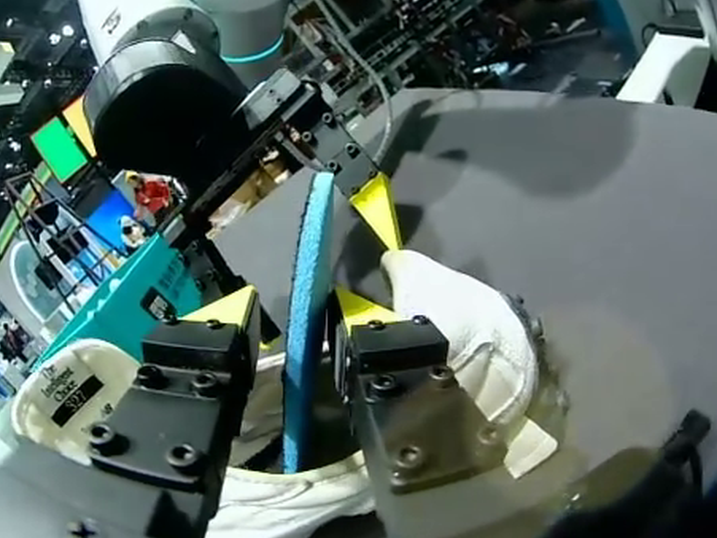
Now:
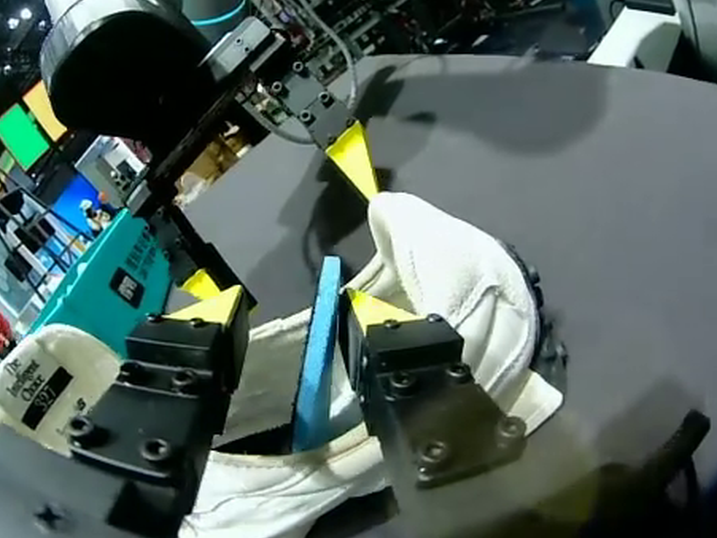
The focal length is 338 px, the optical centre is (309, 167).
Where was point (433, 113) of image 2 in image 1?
[465, 151]
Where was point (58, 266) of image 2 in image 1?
[89, 278]
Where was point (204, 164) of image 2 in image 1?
[242, 189]
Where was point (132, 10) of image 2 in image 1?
[170, 63]
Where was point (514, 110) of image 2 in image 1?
[541, 150]
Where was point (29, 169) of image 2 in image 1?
[65, 182]
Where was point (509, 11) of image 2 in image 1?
[546, 38]
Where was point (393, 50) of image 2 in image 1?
[431, 80]
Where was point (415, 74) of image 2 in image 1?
[450, 108]
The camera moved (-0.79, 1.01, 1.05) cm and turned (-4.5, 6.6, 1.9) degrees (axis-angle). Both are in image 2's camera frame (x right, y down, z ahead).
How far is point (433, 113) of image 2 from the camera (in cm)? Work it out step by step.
In image 1: (465, 151)
Lens distortion: too large to triangulate
Depth by eye: about 38.6 cm
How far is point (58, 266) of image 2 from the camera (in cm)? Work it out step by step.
In image 1: (89, 278)
Lens distortion: too large to triangulate
Depth by eye: about 210.7 cm
